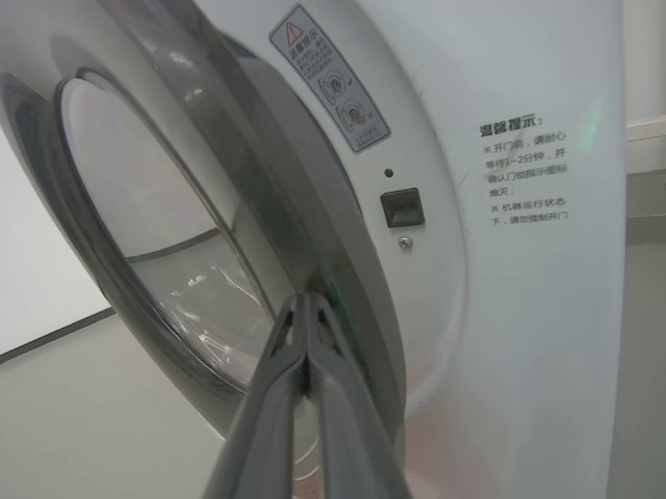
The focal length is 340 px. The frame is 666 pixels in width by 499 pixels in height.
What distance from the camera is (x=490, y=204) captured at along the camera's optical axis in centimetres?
16.2

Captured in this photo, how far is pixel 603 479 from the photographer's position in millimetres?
216

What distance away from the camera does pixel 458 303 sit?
8.22 inches

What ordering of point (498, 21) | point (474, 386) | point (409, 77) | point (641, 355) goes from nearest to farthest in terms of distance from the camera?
point (498, 21) < point (409, 77) < point (474, 386) < point (641, 355)

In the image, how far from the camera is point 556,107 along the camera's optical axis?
0.134 meters

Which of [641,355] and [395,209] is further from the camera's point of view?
[641,355]

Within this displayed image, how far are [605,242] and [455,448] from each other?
0.639ft

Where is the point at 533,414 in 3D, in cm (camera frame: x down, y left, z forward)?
(9.9, -11.9, 21.5)

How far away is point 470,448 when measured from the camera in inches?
10.22

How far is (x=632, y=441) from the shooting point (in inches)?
18.74

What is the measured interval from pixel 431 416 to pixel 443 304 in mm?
102

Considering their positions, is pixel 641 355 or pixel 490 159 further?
pixel 641 355

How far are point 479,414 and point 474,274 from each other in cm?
11.3

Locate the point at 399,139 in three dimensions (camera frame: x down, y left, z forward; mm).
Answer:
(-57, -34, 182)

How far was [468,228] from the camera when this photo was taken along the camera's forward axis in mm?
174

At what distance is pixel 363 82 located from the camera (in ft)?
0.571

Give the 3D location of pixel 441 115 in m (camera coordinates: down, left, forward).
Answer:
(-0.058, -0.047, 0.153)

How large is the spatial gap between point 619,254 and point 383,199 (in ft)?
0.358

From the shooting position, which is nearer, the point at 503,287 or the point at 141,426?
the point at 503,287

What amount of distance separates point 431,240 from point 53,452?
1032 millimetres

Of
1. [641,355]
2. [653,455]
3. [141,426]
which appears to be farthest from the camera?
[141,426]

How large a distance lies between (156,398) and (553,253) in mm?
940

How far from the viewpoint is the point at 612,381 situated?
181 millimetres
